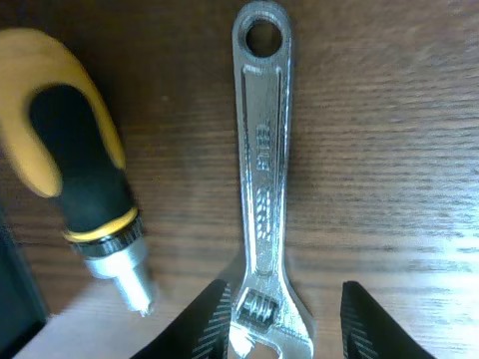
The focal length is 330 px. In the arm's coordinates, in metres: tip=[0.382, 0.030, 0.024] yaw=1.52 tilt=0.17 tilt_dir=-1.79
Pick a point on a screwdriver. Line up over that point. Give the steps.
Screwdriver: at (46, 111)
Spot straight below the gripper: (299, 234)
Gap right in the picture ≈ -0.071 m
Gap up in the picture ≈ 0.050 m
Picture right, in the arm's axes = (cos(yaw), sin(yaw)) = (cos(1.52), sin(1.52)) = (0.051, 0.999)
Picture up, in the arm's axes = (-sin(yaw), cos(yaw)) = (-0.999, 0.051)
Move = gap right × picture right + gap up × picture up = -0.071 × (0.051, 0.999) + 0.050 × (-0.999, 0.051) = (-0.054, -0.068) m
Goal = tip + move = (0.382, 0.030) + (-0.054, -0.068) = (0.328, -0.038) m
Length of the move = √((-0.054)² + (-0.068)²) = 0.087 m
Lined up to begin with (within 0.02 m)? 0.087 ≥ 0.02, so no
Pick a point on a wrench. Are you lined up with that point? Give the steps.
Wrench: at (272, 322)
Spot straight below the gripper: (299, 234)
Gap right in the picture ≈ -0.010 m
Gap up in the picture ≈ -0.042 m
Picture right, in the arm's axes = (cos(yaw), sin(yaw)) = (cos(1.52), sin(1.52)) = (0.051, 0.999)
Picture up, in the arm's axes = (-sin(yaw), cos(yaw)) = (-0.999, 0.051)
Move = gap right × picture right + gap up × picture up = -0.010 × (0.051, 0.999) + (-0.042) × (-0.999, 0.051) = (0.041, -0.012) m
Goal = tip + move = (0.382, 0.030) + (0.041, -0.012) = (0.423, 0.018) m
Length of the move = √(0.041² + (-0.012)²) = 0.043 m
Lined up (within 0.02 m)? 0.043 ≥ 0.02, so no
